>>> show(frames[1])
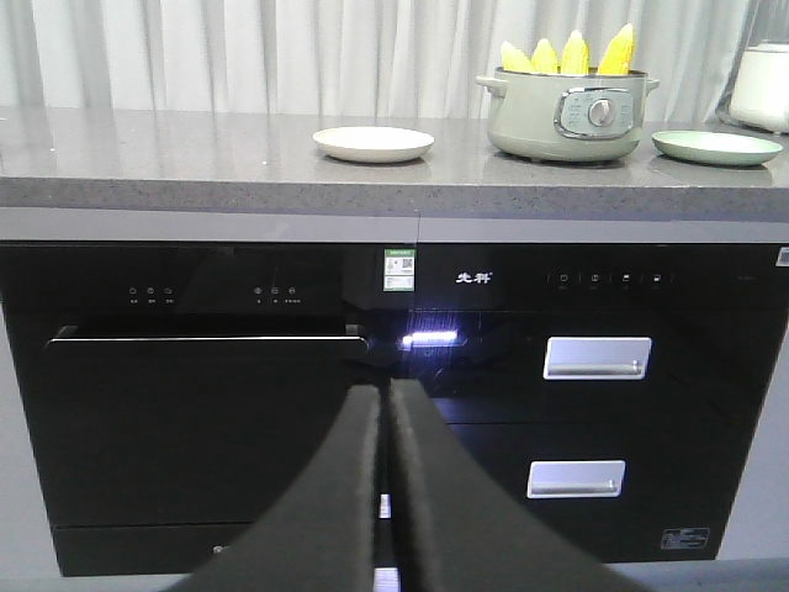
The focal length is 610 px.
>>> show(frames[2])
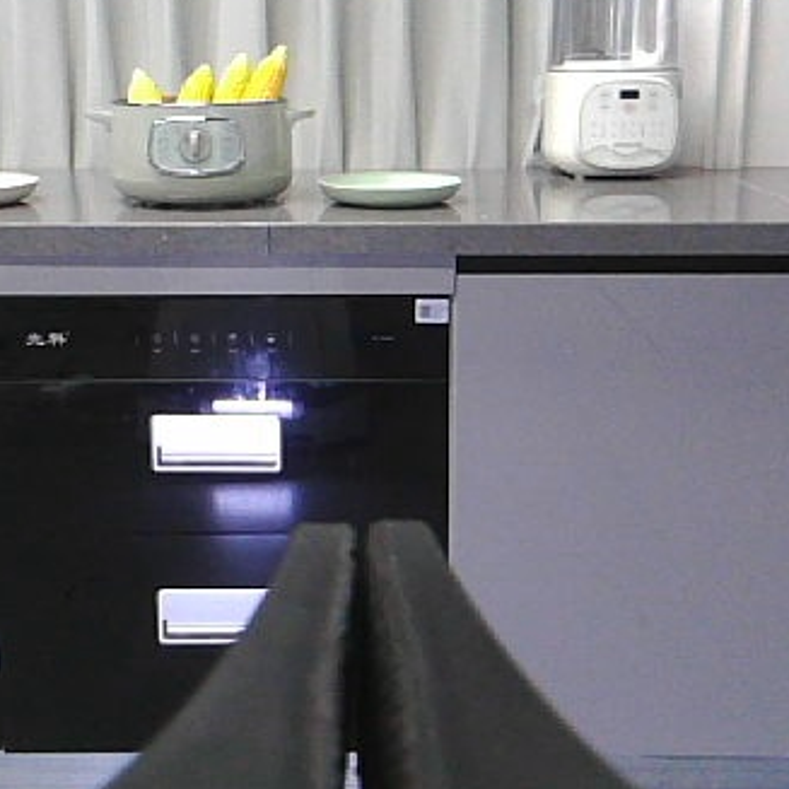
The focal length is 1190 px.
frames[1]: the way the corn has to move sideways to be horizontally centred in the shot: left.
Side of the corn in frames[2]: left.
